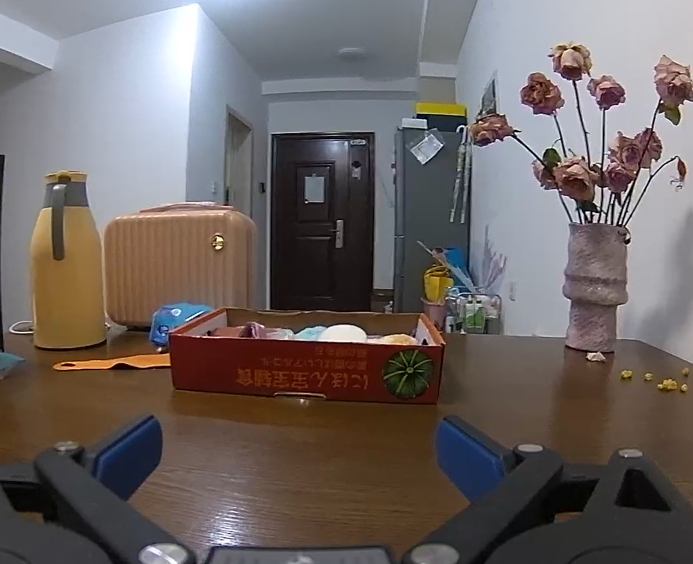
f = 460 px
Question: Please report the distance between the lens and point (12,301).
Answer: 3.12 metres

Question: Please report the distance between the lens and point (366,161).
Answer: 5.04 metres

Question: Tell me the distance from the camera to point (649,447).
Answer: 0.38 metres

